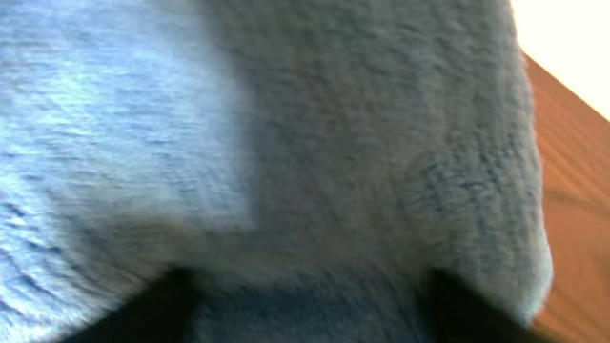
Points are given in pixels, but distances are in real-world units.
- distance between the spot at column 553, row 290 and the spot at column 174, row 307: 24.3 cm.
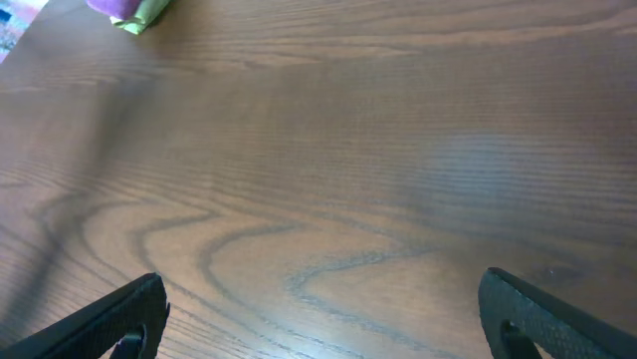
- distance between the spot at column 112, row 17 and the spot at column 35, row 344: 62.5 cm.
